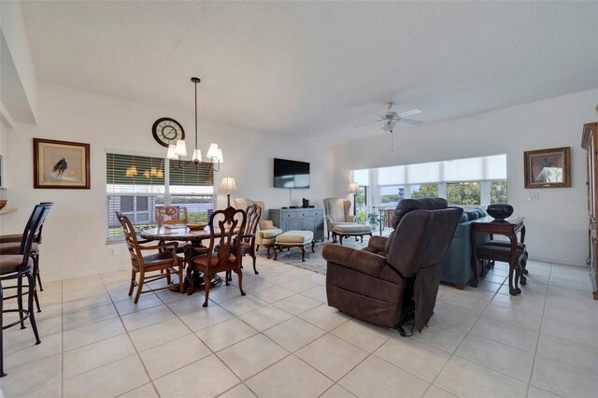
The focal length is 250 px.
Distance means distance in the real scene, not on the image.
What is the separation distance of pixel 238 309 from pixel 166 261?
1010mm

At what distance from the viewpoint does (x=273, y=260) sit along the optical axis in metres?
4.66

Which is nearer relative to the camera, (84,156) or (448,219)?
(448,219)

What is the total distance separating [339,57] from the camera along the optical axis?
2904 millimetres

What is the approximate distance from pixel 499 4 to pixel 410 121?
2.17 m

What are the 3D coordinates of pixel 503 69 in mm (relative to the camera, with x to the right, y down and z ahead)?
(2586, -1639, 3182)

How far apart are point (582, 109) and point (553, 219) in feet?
5.75

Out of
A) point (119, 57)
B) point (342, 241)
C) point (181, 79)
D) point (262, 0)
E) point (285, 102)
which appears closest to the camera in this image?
point (262, 0)

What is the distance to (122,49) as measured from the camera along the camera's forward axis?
8.87ft

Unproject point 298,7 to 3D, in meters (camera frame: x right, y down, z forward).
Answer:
(0.00, -1.63, 2.14)

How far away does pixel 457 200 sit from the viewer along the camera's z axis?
17.9ft

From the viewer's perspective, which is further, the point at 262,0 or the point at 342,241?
the point at 342,241

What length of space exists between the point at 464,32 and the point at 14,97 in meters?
4.61

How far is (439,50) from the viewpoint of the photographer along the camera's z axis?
2.78m

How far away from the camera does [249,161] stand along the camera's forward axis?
18.5ft

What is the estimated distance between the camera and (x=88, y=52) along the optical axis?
2.77 meters

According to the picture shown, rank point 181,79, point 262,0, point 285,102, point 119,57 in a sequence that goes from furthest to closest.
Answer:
point 285,102 > point 181,79 > point 119,57 > point 262,0

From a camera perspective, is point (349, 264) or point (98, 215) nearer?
point (349, 264)

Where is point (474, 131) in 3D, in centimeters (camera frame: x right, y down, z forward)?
(347, -134, 498)

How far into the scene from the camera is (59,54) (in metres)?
2.80

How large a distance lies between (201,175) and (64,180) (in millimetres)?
1993

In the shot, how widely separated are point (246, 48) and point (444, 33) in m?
2.01

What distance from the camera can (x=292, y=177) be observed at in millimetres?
6426
